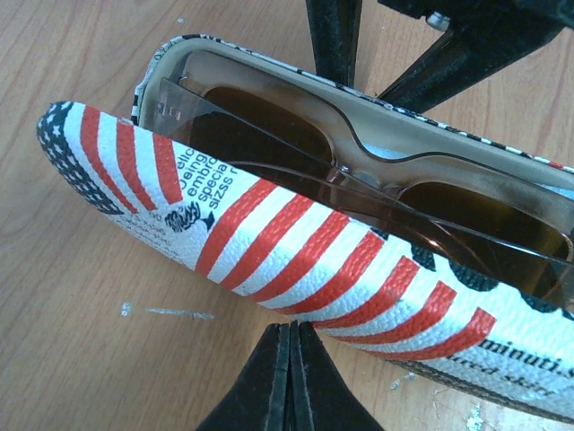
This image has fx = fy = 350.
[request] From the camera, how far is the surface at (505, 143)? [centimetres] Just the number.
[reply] 15.1
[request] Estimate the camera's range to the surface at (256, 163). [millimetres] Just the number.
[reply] 110
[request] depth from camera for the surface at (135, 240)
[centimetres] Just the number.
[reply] 13.2
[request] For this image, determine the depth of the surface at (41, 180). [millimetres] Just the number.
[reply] 139
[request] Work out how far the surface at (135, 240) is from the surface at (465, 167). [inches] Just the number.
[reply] 4.5
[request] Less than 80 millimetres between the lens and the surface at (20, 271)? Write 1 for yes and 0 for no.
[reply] 0
